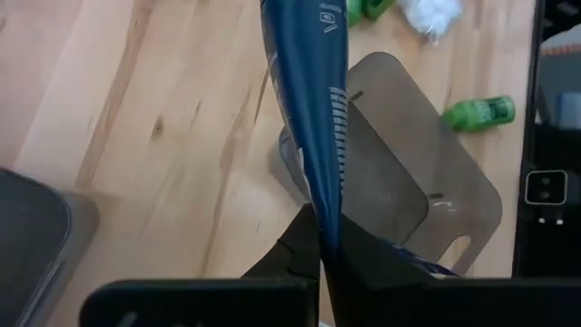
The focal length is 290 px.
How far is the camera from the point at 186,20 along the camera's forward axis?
11.16 inches

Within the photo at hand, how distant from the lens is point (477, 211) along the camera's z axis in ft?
0.918

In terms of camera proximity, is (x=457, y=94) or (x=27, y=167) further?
(x=457, y=94)

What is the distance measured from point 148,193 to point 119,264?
0.205ft

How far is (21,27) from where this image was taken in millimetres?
242

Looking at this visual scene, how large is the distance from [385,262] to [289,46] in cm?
6.3

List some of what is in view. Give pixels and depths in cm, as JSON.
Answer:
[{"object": "stick", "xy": [304, 82], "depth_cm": 8.3}]

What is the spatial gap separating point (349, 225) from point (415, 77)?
0.329 m

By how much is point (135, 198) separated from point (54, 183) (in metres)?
0.062

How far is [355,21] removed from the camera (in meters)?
0.328

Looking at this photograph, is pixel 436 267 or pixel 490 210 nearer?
pixel 436 267

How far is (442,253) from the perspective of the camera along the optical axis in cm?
27.8

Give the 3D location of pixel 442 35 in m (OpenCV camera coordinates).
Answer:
(0.195, -0.170, 0.380)

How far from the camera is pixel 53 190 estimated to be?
0.224m

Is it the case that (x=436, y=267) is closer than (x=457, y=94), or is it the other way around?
(x=436, y=267)

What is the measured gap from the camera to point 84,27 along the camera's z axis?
0.256 m

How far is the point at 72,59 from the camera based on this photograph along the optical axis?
0.250 meters

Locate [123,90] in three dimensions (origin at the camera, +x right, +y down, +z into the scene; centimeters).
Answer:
(-15.1, -6.8, 26.0)
